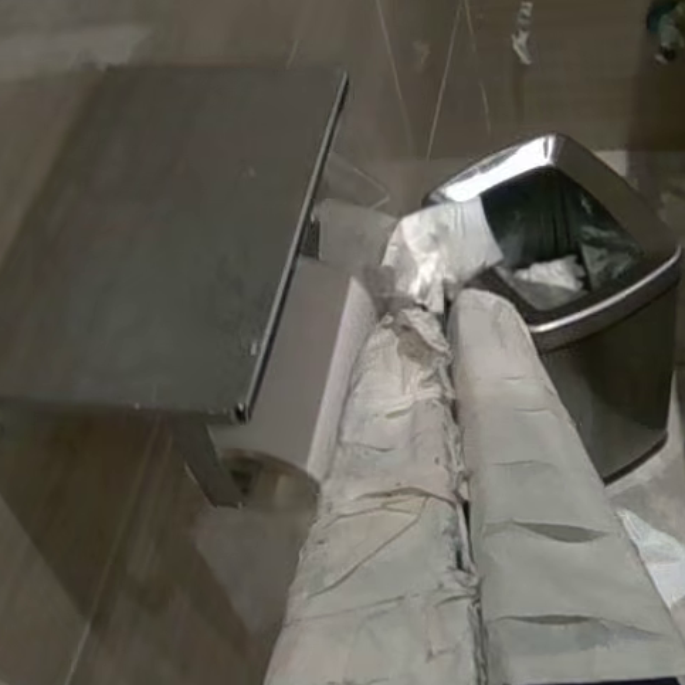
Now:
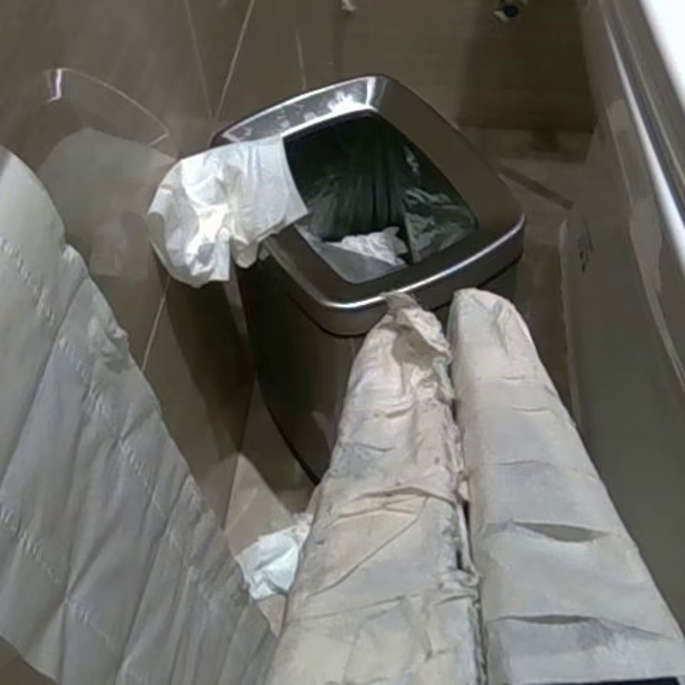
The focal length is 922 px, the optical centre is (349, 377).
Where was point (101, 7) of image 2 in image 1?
[348, 125]
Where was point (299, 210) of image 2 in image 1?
[496, 255]
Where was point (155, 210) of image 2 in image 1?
[386, 263]
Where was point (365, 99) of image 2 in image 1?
[544, 155]
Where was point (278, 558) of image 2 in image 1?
hidden
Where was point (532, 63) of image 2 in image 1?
out of view
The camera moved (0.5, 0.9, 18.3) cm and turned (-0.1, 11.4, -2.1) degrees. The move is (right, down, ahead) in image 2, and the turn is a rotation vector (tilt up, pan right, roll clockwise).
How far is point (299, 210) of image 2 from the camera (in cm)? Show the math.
Match in image 1: (496, 255)
Lens distortion: small
Without the rotation = (496, 255) rotated by (0.1, -11.4, 2.1) degrees = (316, 257)
Shift in y = 257 - 210 = 47 px
Pixels from centre = 257 - 377 = -120 px
Depth = (focal length * move down - pixels from centre * move ahead) / shift = (922 * 0.9 - (-120) * 18.3) / 47 = (829.8 - (-2196)) / 47 = 3025.8 / 47 = 64.4 cm
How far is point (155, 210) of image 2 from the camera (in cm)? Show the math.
Match in image 1: (386, 263)
Lens distortion: small
Without the rotation = (386, 263) rotated by (0.1, -11.4, 2.1) degrees = (206, 258)
Shift in x = 206 - 155 = 51 px
Pixels from centre = 206 - 349 = -143 px
Depth = (focal length * move right - pixels from centre * move ahead) / shift = (922 * 0.5 - (-143) * 18.3) / 51 = (461 - (-2616.9)) / 51 = 3077.9 / 51 = 60.4 cm
